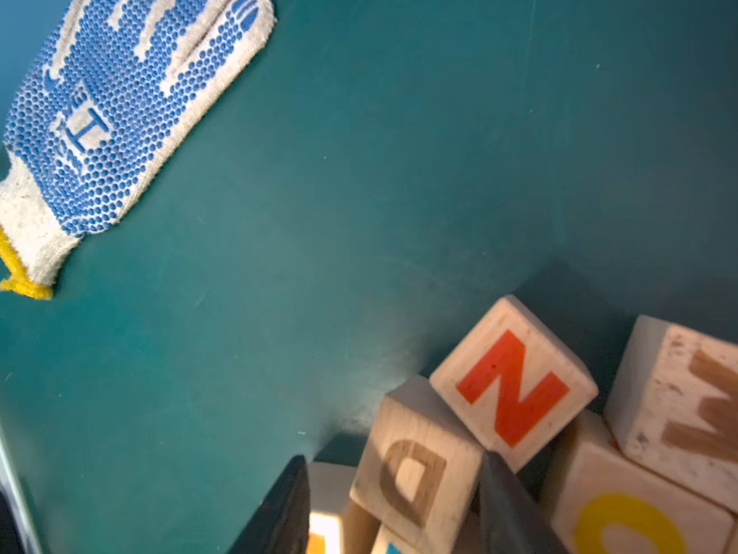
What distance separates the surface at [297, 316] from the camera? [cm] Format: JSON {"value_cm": 15.4}
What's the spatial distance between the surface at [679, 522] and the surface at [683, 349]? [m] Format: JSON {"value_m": 0.034}
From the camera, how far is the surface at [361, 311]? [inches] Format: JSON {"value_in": 5.6}
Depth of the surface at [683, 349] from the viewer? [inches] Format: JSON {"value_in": 3.1}
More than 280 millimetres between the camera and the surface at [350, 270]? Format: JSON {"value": false}
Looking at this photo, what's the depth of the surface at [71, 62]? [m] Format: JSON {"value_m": 0.218}
